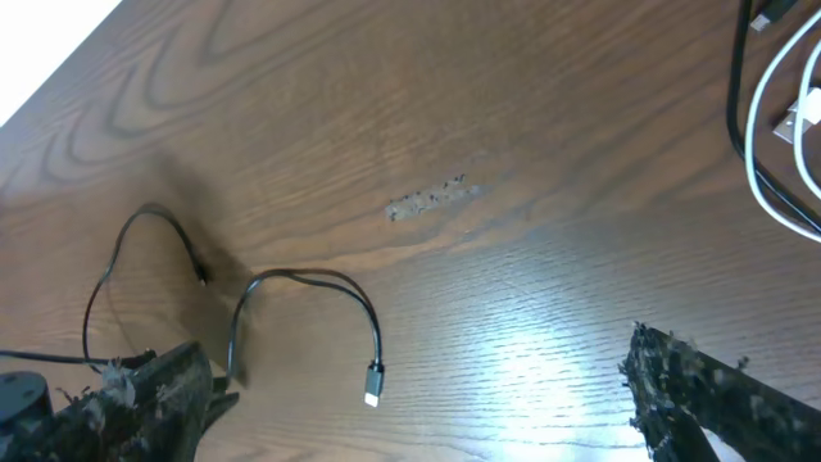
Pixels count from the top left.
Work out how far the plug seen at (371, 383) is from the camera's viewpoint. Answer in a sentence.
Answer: Seen from the camera, the plug seen at (371, 383) lies at a depth of 38.7 cm.
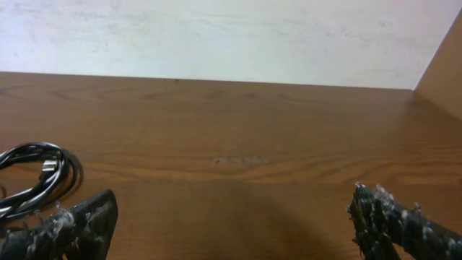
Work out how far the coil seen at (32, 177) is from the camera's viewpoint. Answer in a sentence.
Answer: Seen from the camera, the coil seen at (32, 177) lies at a depth of 30.0 cm.
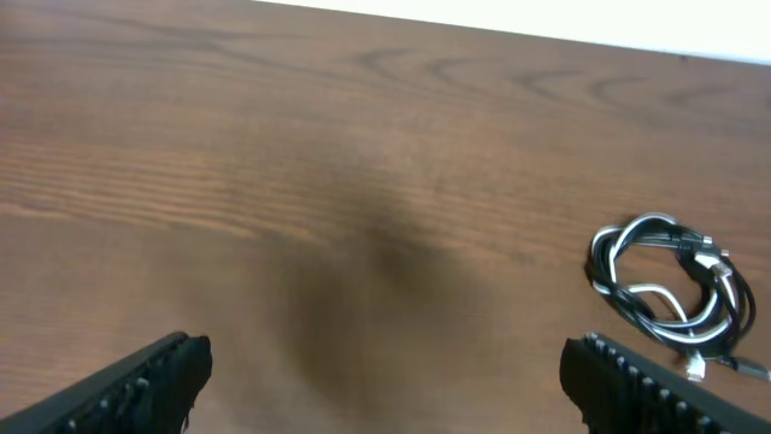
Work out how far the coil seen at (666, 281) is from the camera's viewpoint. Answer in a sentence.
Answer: Seen from the camera, the coil seen at (666, 281) lies at a depth of 35.3 cm.
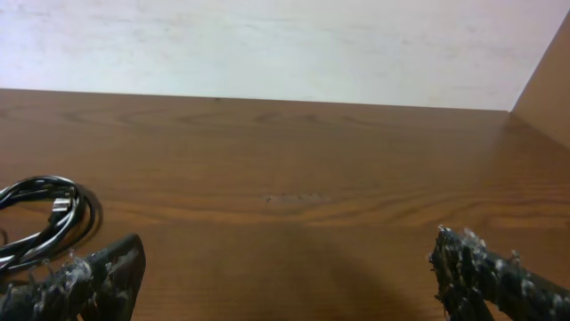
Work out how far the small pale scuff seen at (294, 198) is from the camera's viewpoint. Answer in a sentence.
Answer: Seen from the camera, the small pale scuff seen at (294, 198) lies at a depth of 35.2 cm.
